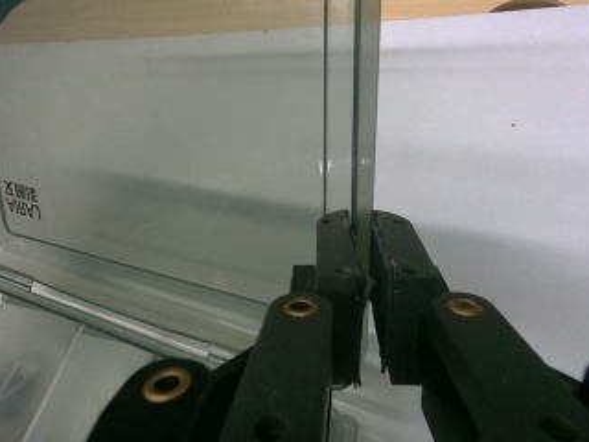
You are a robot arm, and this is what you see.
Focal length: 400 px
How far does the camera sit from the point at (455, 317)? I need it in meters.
0.068 meters
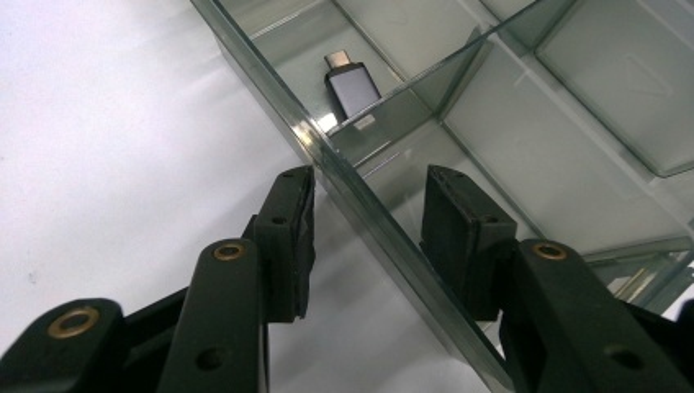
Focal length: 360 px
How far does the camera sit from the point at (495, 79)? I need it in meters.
0.089 meters
